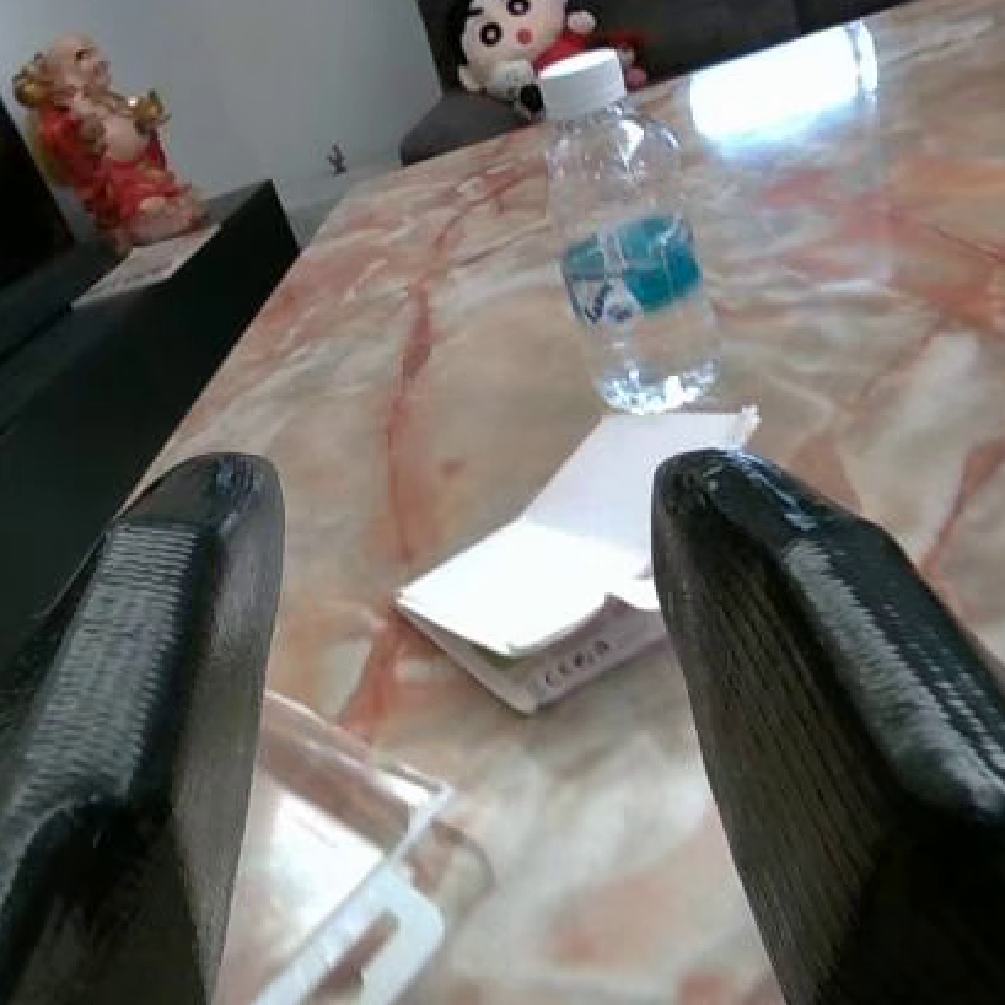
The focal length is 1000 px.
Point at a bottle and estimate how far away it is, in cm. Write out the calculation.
Position in the image: (615, 192)
Endpoints: (563, 245), (685, 218)
Size in the image = sqrt((685 - 563)^2 + (245 - 218)^2) = 125 px
Actual size: about 4.7 cm
Depth = focal length * actual size / size in the image = 1000 * 4.7 / 125 = 37.6 cm
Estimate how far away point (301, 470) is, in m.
0.480
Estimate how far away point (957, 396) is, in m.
0.345
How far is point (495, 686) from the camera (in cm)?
29.8
